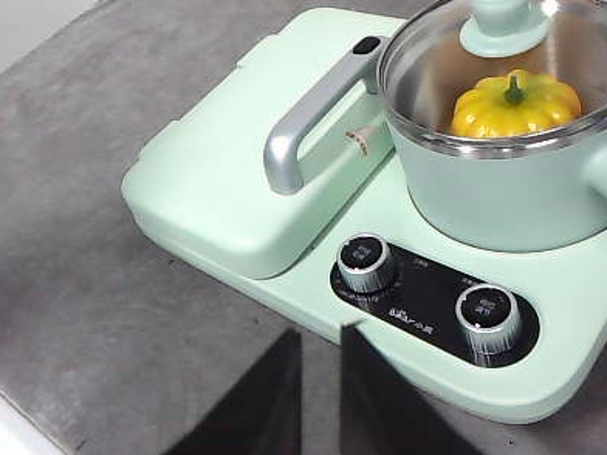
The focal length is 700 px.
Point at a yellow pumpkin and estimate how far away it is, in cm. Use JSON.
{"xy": [519, 101], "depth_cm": 43.0}
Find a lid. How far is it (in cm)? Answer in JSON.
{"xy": [575, 30], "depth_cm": 42.7}
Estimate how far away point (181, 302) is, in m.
0.54
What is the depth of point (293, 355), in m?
0.11
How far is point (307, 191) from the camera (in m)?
0.46
